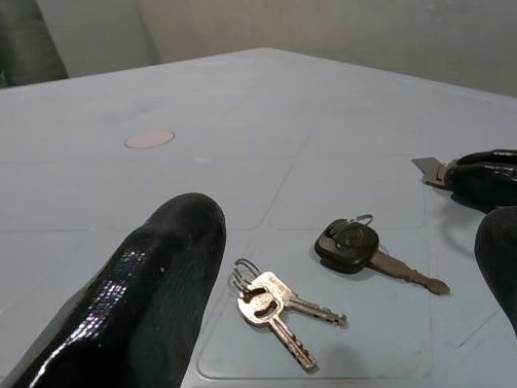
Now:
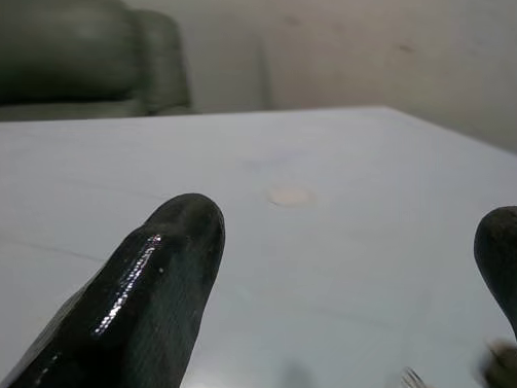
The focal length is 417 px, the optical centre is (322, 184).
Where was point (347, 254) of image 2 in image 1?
[204, 179]
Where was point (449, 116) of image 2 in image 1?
[330, 48]
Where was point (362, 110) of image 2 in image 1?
[241, 54]
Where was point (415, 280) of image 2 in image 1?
[268, 189]
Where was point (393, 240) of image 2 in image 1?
[252, 160]
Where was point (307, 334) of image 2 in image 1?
hidden
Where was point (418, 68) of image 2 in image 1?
[293, 3]
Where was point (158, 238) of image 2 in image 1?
on the gripper
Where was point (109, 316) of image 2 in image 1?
on the gripper
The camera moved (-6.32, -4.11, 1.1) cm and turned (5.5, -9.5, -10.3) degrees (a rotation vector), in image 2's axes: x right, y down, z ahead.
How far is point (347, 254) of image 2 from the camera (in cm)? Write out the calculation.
In image 1: (204, 179)
Lens distortion: small
Corrected for the turn = (204, 179) rotated by (-5.5, 9.5, 10.3) degrees = (275, 204)
Shift in x = 275 - 347 = -72 px
Pixels from centre = 275 - 322 = -47 px
Depth = (focal length * move right - pixels from centre * move ahead) / shift = (417 * (-6.32) - (-47) * 1.1) / (-72) = (-2635.44 - (-51.7)) / (-72) = -2583.74 / (-72) = 35.9 cm
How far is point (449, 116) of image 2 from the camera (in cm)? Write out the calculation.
In image 1: (330, 48)
Lens distortion: small
Corrected for the turn = (330, 48) rotated by (-5.5, 9.5, 10.3) degrees = (419, 98)
Shift in x = 419 - 449 = -30 px
Pixels from centre = 419 - 322 = 97 px
Depth = (focal length * move right - pixels from centre * move ahead) / shift = (417 * (-6.32) - 97 * 1.1) / (-30) = (-2635.44 - 106.7) / (-30) = -2742.14 / (-30) = 91.4 cm
